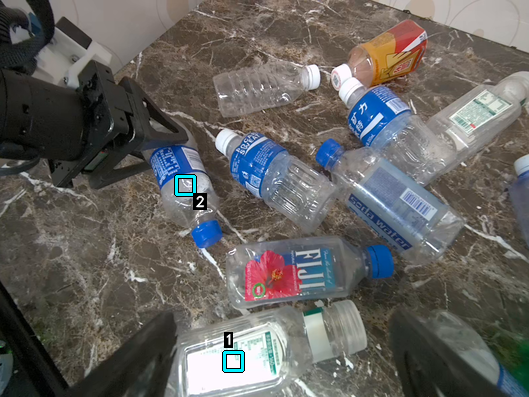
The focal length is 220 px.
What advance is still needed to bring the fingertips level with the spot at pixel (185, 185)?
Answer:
Approx. 16.2 centimetres.
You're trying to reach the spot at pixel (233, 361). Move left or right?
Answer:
Left.
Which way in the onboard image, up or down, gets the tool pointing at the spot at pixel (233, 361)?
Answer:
Down.
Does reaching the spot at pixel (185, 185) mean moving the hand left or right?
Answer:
Left.
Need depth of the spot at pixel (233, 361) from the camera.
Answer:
Approx. 17.9 centimetres.
